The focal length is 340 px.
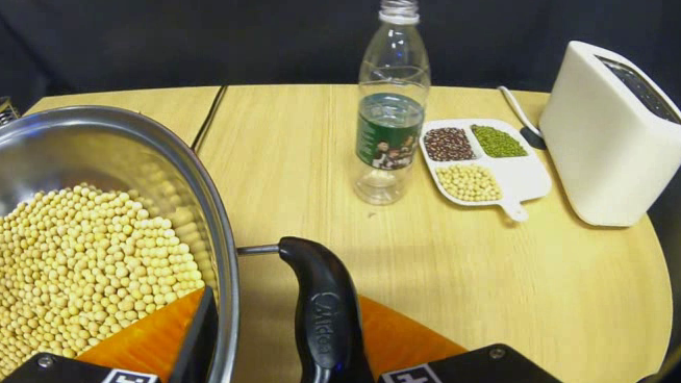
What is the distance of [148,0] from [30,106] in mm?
460

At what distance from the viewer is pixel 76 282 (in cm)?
14.0

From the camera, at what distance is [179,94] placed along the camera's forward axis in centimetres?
51.5

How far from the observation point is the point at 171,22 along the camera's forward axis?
1.505ft

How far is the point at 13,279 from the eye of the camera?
126 millimetres

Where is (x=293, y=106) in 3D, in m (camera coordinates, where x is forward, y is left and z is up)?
(0.492, 0.071, 0.147)

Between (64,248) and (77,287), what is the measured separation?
33mm

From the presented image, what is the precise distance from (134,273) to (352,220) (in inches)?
9.01

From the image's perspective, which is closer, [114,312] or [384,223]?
[114,312]

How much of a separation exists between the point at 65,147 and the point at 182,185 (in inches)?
4.19

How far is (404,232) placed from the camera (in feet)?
1.09

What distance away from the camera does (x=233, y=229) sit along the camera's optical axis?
329 mm

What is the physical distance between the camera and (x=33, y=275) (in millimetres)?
134

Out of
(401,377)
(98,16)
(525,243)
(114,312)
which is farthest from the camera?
(98,16)

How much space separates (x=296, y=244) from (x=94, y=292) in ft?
0.40

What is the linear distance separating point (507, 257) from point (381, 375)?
272mm

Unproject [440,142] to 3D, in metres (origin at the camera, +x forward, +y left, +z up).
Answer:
(0.407, -0.129, 0.066)

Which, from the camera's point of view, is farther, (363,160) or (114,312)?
(363,160)

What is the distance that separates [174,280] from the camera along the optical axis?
0.501 ft

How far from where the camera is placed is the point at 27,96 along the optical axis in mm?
501

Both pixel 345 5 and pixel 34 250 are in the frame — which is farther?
pixel 345 5

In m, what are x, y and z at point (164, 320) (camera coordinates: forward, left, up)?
(0.098, 0.058, -0.055)

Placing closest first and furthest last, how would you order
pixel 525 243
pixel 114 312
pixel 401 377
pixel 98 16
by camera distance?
1. pixel 401 377
2. pixel 114 312
3. pixel 525 243
4. pixel 98 16
